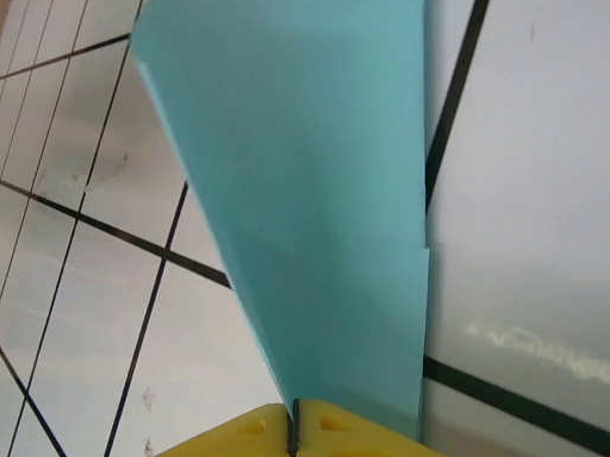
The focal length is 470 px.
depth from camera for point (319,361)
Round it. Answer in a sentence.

Point (319,361) sits about 10 centimetres away.

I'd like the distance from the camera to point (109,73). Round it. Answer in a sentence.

I'd say 26 centimetres.

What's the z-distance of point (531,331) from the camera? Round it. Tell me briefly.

Approximately 8 centimetres.

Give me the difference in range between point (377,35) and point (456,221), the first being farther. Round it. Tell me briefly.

Roughly 2 centimetres farther from the camera.

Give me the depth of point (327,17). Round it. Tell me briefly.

About 13 centimetres.

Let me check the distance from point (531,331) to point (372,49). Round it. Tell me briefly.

About 8 centimetres.

